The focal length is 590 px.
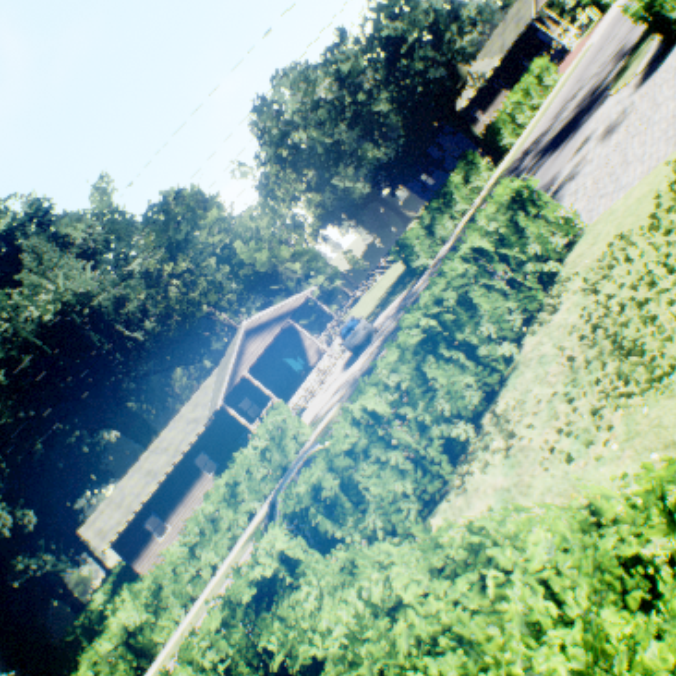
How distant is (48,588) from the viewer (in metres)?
48.0

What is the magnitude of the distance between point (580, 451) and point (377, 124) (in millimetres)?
35480

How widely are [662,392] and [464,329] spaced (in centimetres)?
470

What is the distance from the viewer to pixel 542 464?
8484 millimetres

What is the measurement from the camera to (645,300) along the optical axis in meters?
8.05

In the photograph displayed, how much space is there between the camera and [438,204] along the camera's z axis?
3538 cm

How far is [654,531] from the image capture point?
9.17 feet

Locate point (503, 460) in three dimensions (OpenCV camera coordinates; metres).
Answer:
(2.39, 1.78, 9.55)

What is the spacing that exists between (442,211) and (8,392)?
36426 mm

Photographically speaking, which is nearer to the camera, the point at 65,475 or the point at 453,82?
the point at 453,82

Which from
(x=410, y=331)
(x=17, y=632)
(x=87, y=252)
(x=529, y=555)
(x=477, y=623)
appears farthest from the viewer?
(x=87, y=252)

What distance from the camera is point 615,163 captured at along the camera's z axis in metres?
15.1

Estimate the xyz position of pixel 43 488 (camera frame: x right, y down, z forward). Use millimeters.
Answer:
(-26196, 13240, 50853)

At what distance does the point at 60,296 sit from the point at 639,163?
153ft

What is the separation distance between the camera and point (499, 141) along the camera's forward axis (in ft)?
128

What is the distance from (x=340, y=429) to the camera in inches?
439

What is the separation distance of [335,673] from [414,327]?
7.16 m

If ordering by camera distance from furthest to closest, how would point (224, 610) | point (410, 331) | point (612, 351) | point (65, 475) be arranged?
1. point (65, 475)
2. point (410, 331)
3. point (224, 610)
4. point (612, 351)

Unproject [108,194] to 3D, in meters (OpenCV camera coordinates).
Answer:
(-28.49, -17.67, 68.40)

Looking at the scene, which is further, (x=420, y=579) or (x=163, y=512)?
(x=163, y=512)

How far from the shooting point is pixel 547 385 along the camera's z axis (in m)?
9.90

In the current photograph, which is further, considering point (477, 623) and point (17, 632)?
point (17, 632)

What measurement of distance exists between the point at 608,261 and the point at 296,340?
3664cm
